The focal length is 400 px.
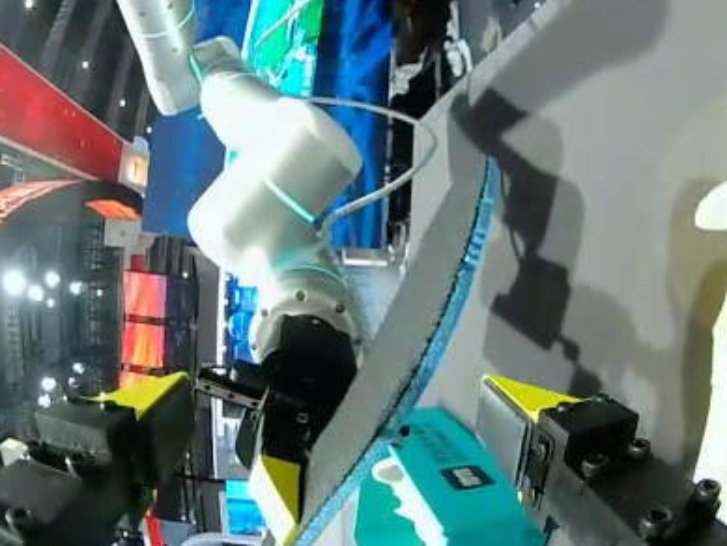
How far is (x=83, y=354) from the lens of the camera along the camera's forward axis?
553.1 centimetres

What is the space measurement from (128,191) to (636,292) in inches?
277.27

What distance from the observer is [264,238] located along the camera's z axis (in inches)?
13.41

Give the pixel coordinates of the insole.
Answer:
(425, 316)

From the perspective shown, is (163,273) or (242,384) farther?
(163,273)

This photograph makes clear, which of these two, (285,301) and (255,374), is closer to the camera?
(255,374)

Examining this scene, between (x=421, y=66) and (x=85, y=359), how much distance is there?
681.6 cm

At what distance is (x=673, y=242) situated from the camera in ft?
0.821

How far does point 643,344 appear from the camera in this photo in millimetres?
278

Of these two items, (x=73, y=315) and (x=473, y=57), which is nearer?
(x=473, y=57)

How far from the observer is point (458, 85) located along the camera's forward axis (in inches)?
26.53

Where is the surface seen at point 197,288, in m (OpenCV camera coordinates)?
(-2.919, 0.316, 6.548)

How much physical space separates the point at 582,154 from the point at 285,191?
31.1 centimetres

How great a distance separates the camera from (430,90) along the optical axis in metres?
2.769

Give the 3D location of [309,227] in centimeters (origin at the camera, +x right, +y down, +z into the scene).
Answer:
(-4.9, -4.1, 35.2)

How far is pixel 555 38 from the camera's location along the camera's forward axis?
15.07 inches

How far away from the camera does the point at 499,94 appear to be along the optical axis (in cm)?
53.1

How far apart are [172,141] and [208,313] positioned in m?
5.097
